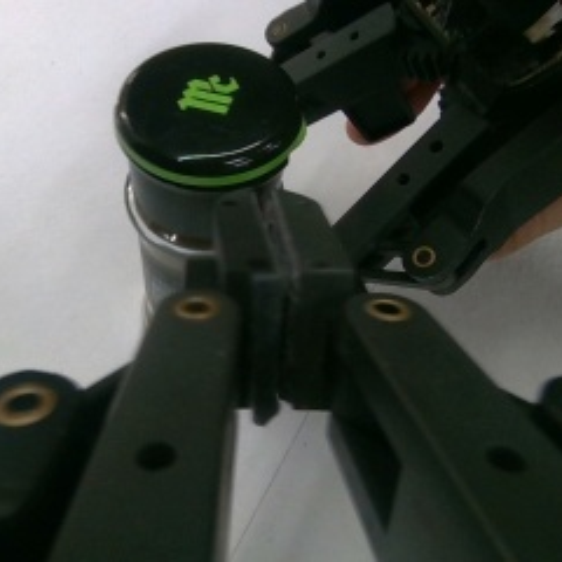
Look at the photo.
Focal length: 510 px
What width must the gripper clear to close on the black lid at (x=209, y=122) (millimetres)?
40
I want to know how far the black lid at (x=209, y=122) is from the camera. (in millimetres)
108
